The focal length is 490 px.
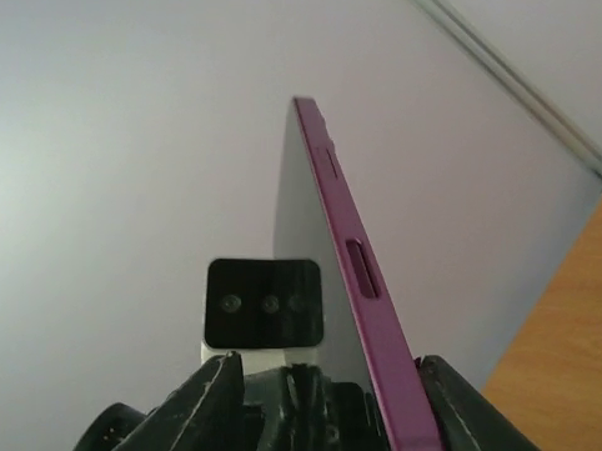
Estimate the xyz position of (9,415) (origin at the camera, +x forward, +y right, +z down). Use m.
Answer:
(0.604, -0.348, 0.226)

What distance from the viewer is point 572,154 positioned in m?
0.815

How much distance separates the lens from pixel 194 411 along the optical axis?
0.234ft

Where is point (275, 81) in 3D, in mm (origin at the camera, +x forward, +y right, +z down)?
(723, -37, -213)

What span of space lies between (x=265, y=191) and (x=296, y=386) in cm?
57.8

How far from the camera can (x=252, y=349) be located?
22.0cm

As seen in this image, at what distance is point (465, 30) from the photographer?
78.2 centimetres

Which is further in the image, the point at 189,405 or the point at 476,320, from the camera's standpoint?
the point at 476,320

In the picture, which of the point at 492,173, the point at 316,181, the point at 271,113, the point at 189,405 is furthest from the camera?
the point at 492,173

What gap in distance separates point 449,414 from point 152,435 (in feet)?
0.134

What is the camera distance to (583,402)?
1.603 feet

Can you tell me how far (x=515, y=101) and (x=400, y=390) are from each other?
2.775ft

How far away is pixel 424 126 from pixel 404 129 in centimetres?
3.5

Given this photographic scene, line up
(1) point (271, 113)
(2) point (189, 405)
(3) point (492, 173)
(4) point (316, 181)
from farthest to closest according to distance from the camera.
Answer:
(3) point (492, 173) → (1) point (271, 113) → (4) point (316, 181) → (2) point (189, 405)

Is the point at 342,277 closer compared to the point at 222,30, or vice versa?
the point at 342,277

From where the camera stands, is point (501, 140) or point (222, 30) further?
point (501, 140)

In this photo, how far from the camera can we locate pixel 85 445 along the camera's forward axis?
25.3cm

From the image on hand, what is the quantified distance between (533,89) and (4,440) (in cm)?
90.2

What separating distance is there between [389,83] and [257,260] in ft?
1.982

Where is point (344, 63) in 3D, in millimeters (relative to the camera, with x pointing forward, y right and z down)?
(752, 67, -252)

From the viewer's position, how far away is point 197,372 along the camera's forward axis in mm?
84

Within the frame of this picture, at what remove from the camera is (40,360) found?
24.22 inches

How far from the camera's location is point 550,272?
77.5cm
